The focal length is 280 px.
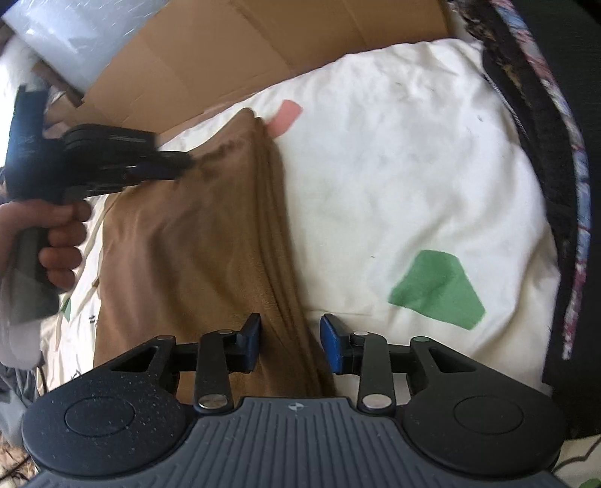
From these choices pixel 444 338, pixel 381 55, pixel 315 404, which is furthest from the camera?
pixel 381 55

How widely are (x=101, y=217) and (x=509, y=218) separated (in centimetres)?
58.4

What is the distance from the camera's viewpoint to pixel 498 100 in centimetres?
14.9

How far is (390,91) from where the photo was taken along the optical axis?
0.701ft

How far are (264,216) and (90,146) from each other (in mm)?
144

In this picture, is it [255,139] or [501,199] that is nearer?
[501,199]

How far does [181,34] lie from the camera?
0.310 m

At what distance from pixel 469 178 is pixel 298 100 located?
8.36 inches

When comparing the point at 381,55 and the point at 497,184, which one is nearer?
the point at 497,184

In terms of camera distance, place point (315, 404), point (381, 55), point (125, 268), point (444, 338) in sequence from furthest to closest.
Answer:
point (125, 268) → point (381, 55) → point (444, 338) → point (315, 404)

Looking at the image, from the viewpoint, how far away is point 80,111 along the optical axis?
0.494 meters

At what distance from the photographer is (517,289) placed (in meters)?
0.109

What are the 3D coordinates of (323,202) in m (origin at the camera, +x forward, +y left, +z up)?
(0.204, -0.020, 0.038)

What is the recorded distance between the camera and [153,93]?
1.472ft

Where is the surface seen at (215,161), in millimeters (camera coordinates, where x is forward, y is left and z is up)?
(258, 81, 90)

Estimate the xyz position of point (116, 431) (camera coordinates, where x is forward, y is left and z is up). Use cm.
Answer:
(4.0, 3.8, -3.7)

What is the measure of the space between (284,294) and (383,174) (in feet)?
0.354

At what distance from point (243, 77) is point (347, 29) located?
191 millimetres

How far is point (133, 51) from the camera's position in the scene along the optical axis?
347 millimetres

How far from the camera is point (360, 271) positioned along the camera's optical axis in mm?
167

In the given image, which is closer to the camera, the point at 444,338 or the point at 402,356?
the point at 402,356

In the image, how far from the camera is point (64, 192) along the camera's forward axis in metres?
0.162

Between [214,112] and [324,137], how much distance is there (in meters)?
0.311
